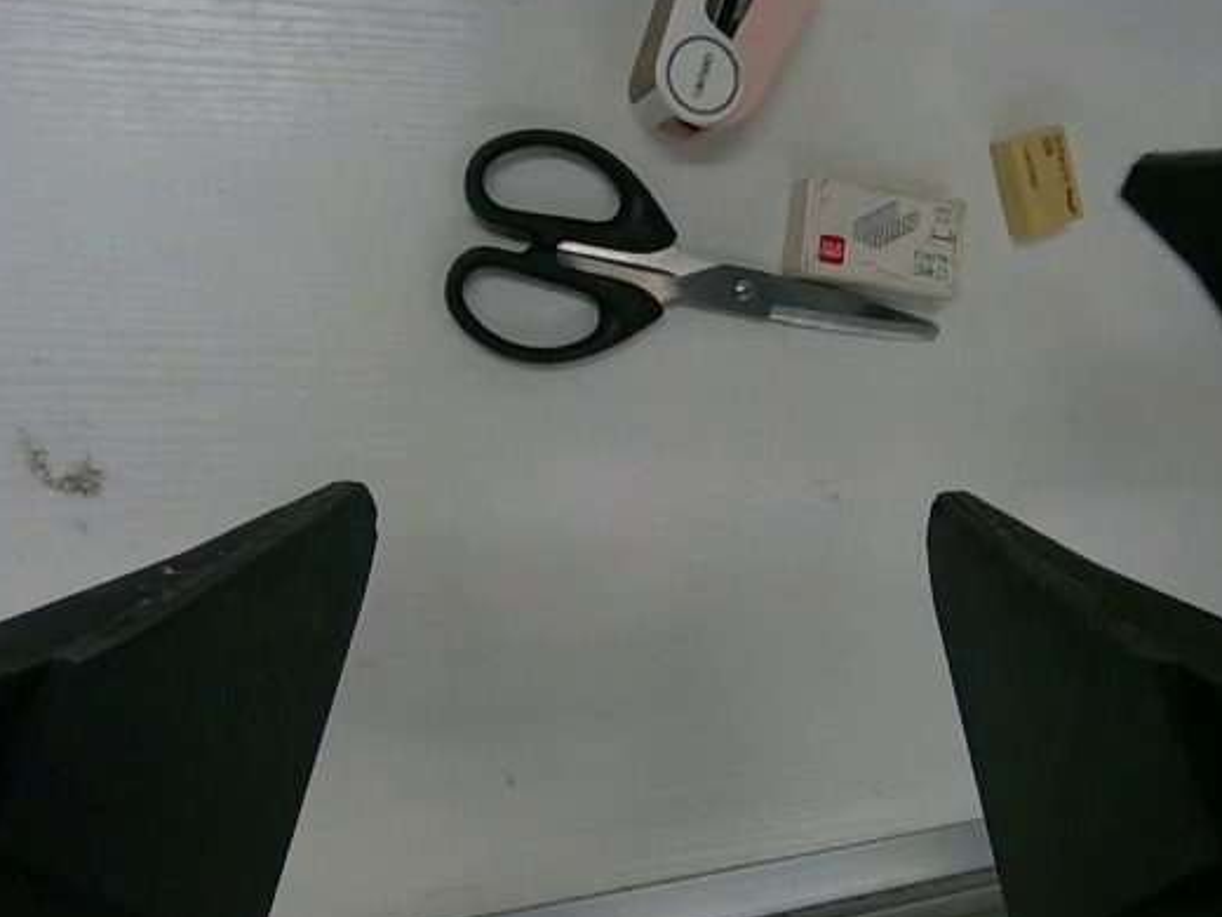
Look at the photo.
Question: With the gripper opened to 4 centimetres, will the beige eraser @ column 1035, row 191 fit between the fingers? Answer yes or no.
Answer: Yes

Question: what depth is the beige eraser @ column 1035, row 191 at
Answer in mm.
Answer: Around 297 millimetres

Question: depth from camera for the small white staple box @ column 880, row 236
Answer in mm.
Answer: Around 277 millimetres

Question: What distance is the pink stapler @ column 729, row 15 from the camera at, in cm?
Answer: Around 25.4 centimetres

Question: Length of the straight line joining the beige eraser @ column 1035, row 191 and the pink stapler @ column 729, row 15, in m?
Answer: Around 0.117 metres

